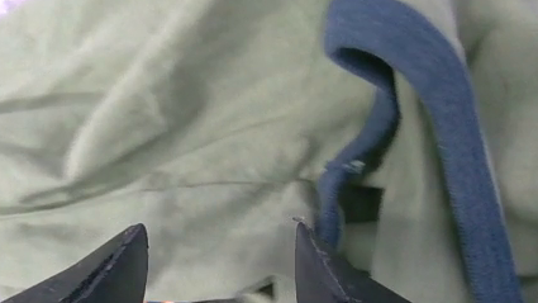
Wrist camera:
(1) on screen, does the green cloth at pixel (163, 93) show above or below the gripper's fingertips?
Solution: above
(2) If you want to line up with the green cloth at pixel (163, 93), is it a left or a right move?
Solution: left
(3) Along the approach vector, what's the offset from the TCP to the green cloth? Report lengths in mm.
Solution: 78 mm
